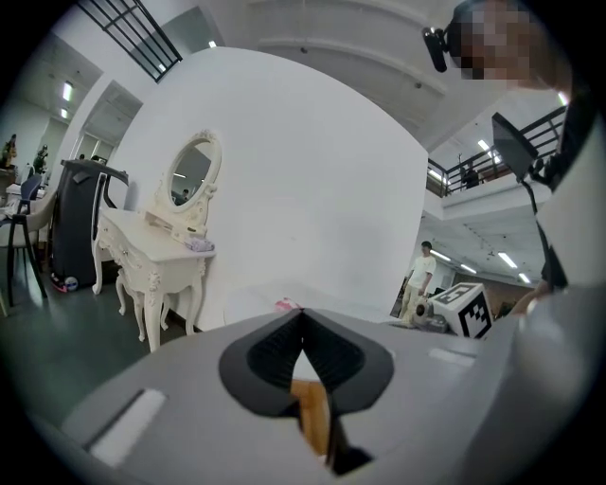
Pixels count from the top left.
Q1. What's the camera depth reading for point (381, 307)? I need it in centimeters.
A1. 81.5

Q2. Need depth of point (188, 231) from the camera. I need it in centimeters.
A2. 72.7

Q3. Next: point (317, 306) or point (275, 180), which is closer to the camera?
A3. point (317, 306)

